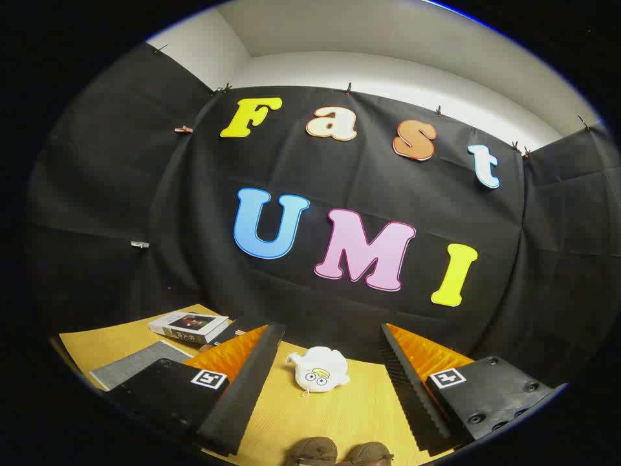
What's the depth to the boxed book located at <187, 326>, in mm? 545 millimeters.
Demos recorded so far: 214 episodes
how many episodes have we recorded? 214 episodes
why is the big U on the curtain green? It isn't green, the U is blue.
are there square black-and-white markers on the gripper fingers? Yes, each finger has one.
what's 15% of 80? 15% of 80 is 12.
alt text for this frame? Fisheye view of an open gripper over a wooden table with a white toy, facing a black curtain with colorful letters.
